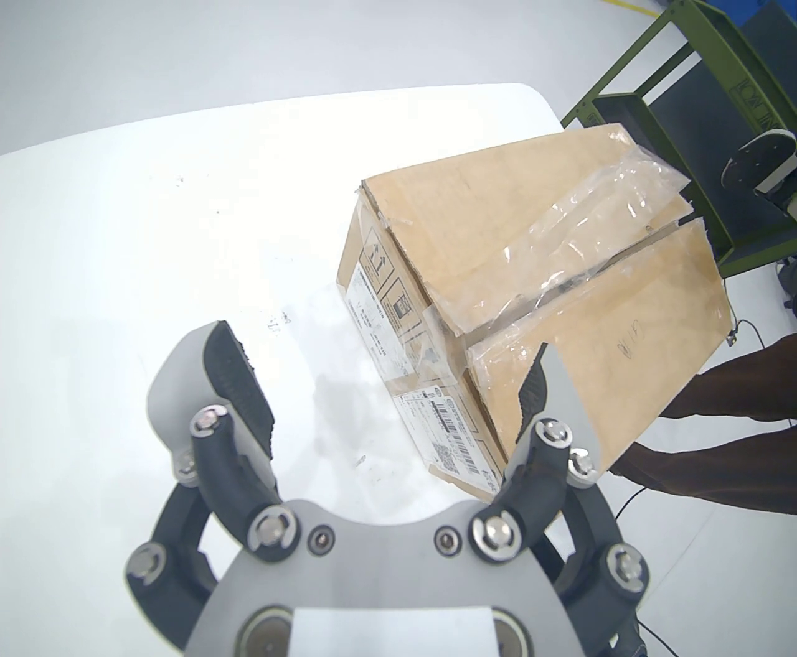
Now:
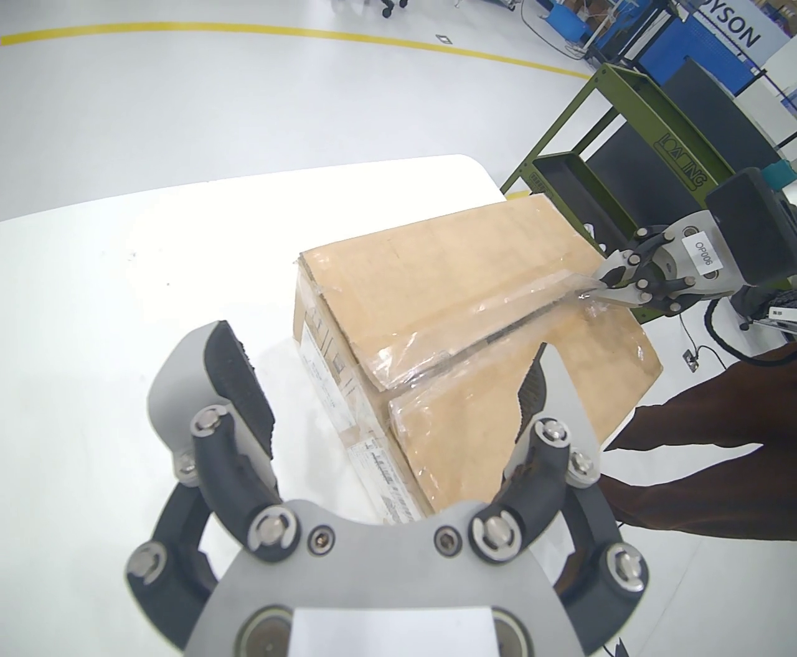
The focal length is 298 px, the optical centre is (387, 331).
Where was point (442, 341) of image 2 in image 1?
[515, 284]
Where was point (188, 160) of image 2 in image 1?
[214, 96]
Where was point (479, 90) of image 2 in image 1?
[529, 18]
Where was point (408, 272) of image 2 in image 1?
[480, 205]
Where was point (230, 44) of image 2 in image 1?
out of view
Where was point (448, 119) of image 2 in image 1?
[494, 49]
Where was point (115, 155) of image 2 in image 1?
[140, 92]
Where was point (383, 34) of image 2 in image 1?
out of view
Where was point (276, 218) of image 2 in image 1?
[318, 150]
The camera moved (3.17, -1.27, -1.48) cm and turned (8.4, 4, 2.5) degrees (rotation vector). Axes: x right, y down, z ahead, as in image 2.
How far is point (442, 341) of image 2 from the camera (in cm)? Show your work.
In image 1: (515, 284)
Lens distortion: small
With the camera's turn undone = (515, 284) rotated by (-8.4, -4, -2.5) degrees = (488, 324)
Disparity in x = 488 − 442 = 46 px
Pixels from centre = 488 − 387 = 101 px
Depth = (focal length × move right − pixels from centre × move ahead) / disparity = (298 × 3.17 − 101 × (-1.48)) / 46 = (944.66 − (-149.48)) / 46 = 1094.14 / 46 = 23.8 cm
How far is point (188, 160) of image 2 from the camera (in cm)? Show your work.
In image 1: (214, 96)
Lens distortion: too large to triangulate
Depth by eye ≈ 111.8 cm
